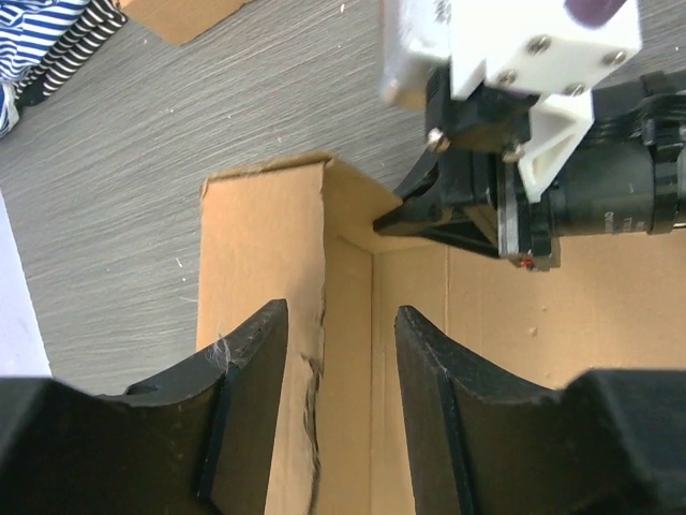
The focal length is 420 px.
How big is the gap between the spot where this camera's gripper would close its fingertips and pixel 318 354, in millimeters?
18

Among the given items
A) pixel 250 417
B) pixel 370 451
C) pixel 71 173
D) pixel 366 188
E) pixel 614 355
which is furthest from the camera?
pixel 71 173

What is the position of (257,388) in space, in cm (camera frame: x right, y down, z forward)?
(-2.1, 3.1, 10.2)

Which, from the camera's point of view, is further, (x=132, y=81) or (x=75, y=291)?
(x=75, y=291)

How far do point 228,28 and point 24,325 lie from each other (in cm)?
44.4

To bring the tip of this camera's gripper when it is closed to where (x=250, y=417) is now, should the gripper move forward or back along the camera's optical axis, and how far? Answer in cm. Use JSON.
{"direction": "back", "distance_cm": 5.4}

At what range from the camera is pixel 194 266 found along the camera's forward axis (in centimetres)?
40.9

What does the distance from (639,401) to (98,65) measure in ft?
1.701

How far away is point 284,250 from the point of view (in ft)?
0.517

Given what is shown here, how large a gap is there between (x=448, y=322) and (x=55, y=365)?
0.482 metres

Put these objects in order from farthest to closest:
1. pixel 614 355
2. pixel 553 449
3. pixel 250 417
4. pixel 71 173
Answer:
1. pixel 71 173
2. pixel 614 355
3. pixel 250 417
4. pixel 553 449

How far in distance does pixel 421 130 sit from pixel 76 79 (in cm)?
37.1

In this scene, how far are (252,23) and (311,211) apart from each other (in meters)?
0.280

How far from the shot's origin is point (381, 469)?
33.8 cm

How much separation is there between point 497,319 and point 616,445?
0.274m

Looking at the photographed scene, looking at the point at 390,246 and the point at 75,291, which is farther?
the point at 75,291

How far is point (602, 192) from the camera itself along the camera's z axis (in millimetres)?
145

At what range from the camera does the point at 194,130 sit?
1.275 feet

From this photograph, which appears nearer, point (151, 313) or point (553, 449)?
point (553, 449)

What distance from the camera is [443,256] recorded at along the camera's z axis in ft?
1.003

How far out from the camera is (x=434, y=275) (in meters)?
0.309

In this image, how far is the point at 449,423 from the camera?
75 mm

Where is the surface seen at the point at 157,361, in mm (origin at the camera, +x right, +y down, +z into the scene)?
(-198, 108, 444)

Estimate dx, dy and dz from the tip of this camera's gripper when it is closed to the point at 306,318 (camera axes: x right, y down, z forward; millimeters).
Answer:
(-11, 4, 4)

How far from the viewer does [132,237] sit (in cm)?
43.5

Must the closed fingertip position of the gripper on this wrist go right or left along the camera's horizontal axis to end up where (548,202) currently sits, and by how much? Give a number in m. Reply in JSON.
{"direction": "right", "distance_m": 0.072}

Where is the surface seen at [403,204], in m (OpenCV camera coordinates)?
(0.030, -0.028, 0.213)
